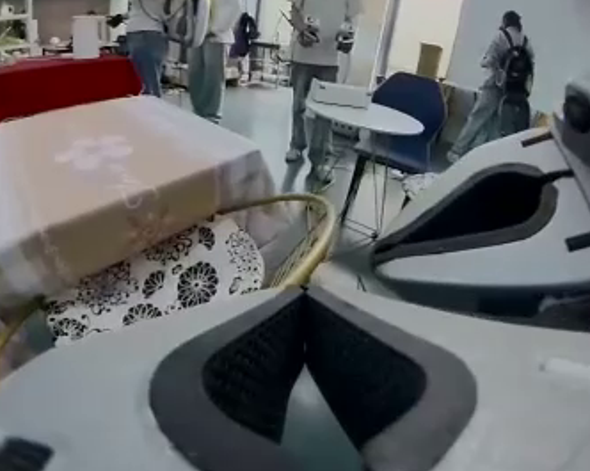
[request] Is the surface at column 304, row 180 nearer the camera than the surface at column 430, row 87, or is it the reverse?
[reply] The surface at column 430, row 87.
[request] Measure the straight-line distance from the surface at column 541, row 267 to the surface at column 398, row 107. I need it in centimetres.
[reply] 155 cm.
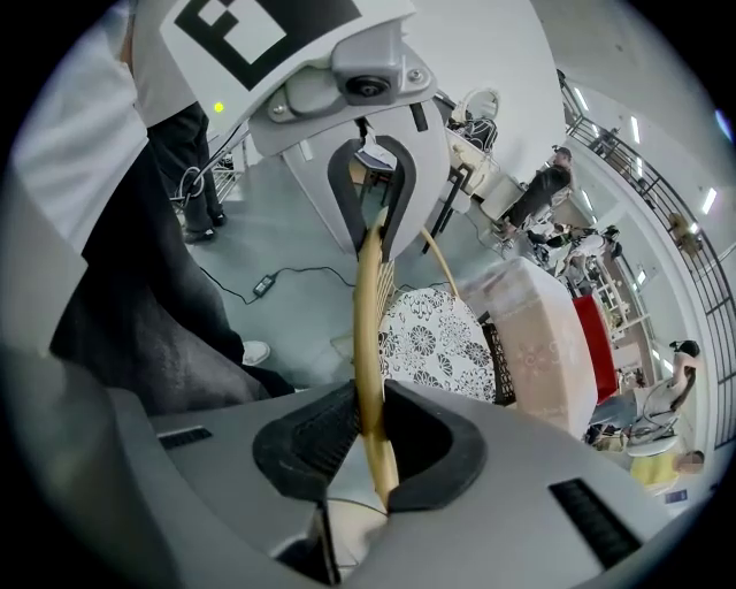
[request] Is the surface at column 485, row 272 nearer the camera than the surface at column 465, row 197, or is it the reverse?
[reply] The surface at column 485, row 272.
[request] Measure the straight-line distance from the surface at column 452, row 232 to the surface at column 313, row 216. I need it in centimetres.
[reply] 151 cm.
